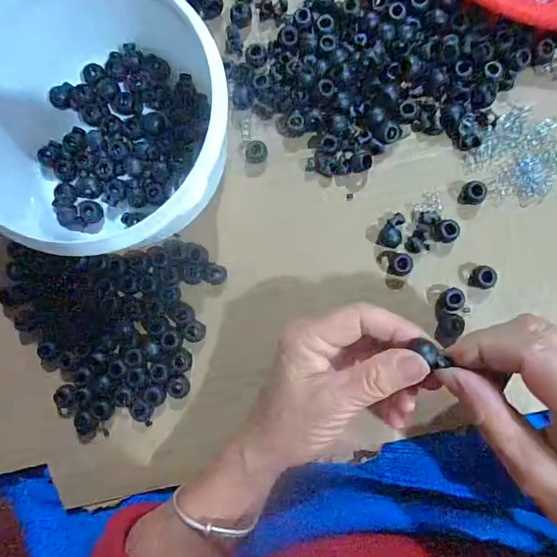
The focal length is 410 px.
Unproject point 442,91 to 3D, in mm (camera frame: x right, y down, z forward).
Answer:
(112, -128, 281)

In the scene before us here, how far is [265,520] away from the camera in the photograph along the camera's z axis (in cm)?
27.3

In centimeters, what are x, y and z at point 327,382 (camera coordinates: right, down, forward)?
(2.6, 5.6, 22.0)

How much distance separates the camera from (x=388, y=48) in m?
0.281

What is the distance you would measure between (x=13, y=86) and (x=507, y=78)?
328 mm

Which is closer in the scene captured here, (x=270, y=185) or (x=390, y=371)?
(x=390, y=371)

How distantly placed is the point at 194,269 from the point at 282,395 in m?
0.111

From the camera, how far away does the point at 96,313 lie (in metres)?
0.290

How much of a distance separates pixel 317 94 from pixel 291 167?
0.169 ft

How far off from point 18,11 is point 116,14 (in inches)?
2.23

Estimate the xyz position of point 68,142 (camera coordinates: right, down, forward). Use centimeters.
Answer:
(-15.1, -9.8, 29.4)

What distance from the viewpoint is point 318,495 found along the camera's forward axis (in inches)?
11.11

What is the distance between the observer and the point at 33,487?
300 millimetres

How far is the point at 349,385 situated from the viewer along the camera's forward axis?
21.6cm

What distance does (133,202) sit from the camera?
294mm

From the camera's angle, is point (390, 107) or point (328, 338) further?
point (390, 107)

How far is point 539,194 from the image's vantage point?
0.277 m

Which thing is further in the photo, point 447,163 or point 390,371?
point 447,163

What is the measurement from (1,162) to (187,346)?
0.172 m

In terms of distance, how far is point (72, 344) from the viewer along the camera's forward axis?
0.952 ft

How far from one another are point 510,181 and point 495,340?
0.475 feet
